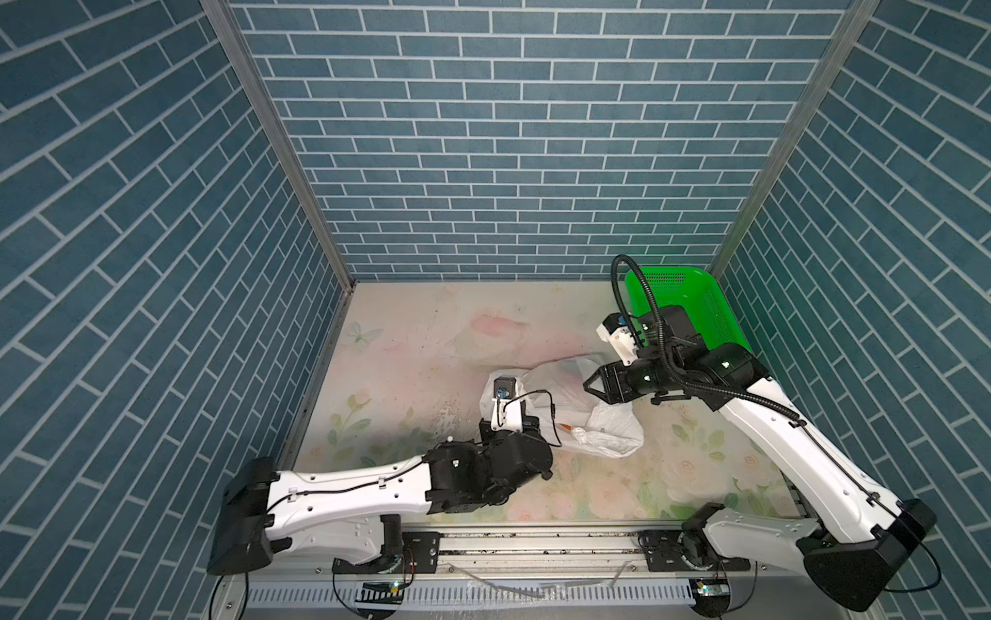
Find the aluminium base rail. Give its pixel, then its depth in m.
(483, 575), 0.732 m
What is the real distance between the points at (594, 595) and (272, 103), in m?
1.225
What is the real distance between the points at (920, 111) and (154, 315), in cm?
127.2
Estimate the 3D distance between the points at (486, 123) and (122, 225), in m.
0.686
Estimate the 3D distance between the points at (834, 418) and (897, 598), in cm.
112.1
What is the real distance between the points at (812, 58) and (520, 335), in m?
0.908
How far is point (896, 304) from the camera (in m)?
0.658
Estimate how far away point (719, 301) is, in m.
1.084
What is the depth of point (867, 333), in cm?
71.6
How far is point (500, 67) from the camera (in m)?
0.796
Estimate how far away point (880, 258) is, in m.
0.693
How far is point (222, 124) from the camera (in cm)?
75.3
